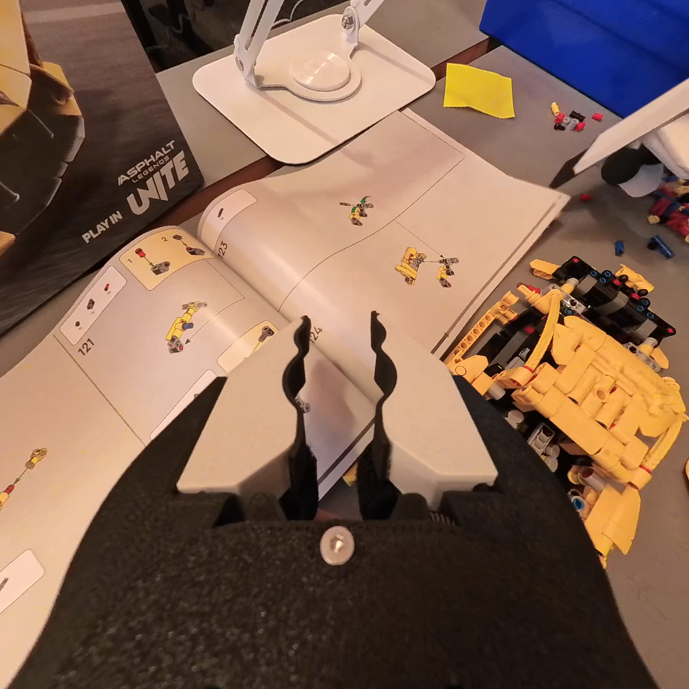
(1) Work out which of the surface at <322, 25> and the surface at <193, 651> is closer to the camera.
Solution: surface at <193, 651>
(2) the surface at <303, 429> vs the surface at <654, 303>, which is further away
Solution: surface at <654, 303>
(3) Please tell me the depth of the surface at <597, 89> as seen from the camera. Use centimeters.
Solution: 33
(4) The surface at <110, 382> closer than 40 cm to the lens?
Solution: Yes
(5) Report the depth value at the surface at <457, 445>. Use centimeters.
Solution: 7
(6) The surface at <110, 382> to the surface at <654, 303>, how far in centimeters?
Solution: 41
